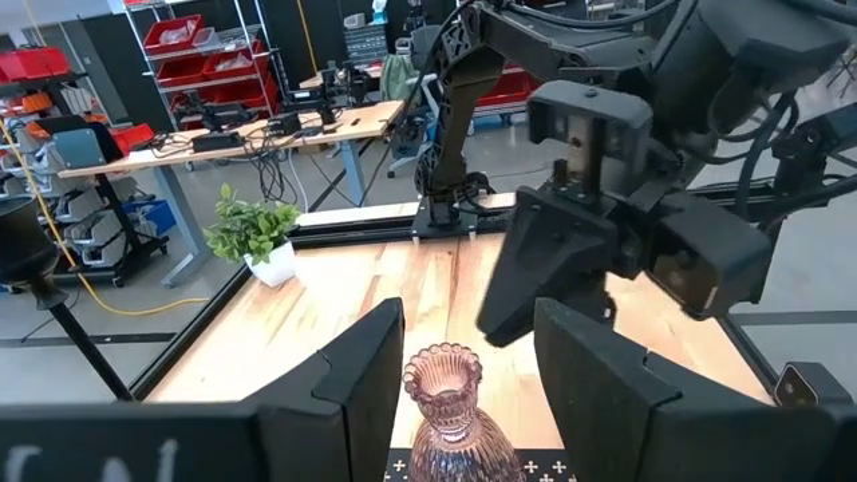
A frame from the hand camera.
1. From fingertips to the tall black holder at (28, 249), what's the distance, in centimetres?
Close to 18 centimetres.
